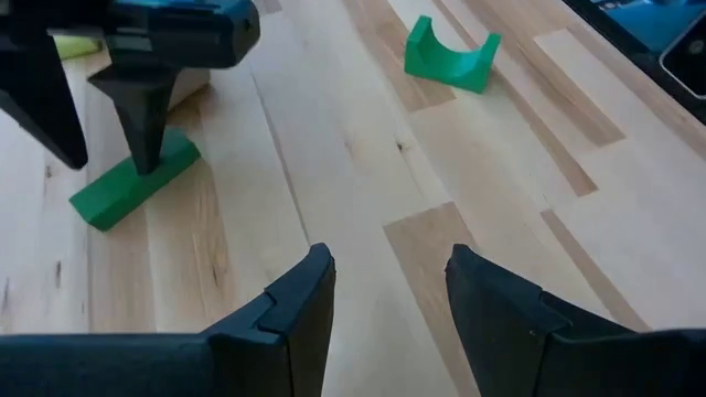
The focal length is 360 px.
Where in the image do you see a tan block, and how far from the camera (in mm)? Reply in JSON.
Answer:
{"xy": [190, 85], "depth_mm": 251}

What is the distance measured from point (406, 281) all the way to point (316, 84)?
0.160 metres

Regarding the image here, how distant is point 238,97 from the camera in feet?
0.858

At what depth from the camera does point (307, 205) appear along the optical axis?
216mm

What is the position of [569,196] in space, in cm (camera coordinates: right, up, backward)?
(12.9, 0.3, -21.4)

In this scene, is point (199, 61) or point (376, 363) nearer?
point (199, 61)

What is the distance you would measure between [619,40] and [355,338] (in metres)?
0.304

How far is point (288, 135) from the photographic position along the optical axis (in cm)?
24.3

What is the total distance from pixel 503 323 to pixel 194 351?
0.059 metres

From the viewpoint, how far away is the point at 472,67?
244 millimetres

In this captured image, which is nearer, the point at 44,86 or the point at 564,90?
the point at 44,86

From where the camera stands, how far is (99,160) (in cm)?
23.7

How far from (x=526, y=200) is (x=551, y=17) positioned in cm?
18.5

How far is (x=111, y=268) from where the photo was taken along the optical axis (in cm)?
20.0

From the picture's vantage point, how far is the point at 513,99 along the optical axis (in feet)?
0.831

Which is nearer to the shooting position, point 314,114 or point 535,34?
point 314,114

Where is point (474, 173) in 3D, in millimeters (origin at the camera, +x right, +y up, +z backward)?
(74, 18, -224)

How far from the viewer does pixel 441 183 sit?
221 mm
